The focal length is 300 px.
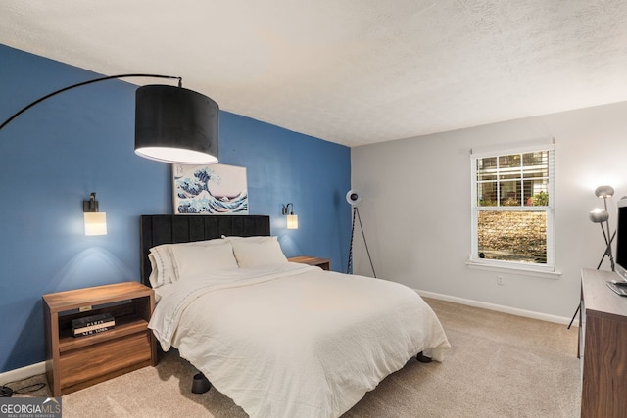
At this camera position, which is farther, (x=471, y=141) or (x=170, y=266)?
(x=471, y=141)

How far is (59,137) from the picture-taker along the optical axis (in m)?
2.48

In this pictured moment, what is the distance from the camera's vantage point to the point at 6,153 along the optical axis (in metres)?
2.24

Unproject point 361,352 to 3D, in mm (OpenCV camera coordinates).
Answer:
(289, 875, 1831)

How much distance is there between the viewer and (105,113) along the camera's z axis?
8.95 ft

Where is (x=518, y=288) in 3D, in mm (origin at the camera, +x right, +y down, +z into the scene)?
(2613, 1010, 3836)

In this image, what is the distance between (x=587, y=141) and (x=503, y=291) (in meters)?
2.01

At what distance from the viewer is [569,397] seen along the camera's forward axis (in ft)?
6.90

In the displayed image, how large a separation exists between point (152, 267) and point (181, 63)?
1.87 meters

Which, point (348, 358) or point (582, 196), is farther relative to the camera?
point (582, 196)

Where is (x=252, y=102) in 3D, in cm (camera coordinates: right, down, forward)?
(-68, -118, 332)

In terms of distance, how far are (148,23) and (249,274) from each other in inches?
80.7

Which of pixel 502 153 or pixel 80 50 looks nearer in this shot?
pixel 80 50

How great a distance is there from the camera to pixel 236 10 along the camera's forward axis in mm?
1794

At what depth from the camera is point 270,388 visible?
157cm

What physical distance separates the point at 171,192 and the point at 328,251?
274 centimetres

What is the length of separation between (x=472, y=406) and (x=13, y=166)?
371 centimetres

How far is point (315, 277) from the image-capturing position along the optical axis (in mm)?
2893

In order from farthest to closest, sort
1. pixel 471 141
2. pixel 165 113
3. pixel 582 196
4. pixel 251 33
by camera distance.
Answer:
pixel 471 141
pixel 582 196
pixel 251 33
pixel 165 113

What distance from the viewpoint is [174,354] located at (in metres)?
2.72

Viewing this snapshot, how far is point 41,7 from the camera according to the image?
1.77 metres

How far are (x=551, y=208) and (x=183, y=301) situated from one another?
4.15m

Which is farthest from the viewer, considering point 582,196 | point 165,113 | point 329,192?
point 329,192
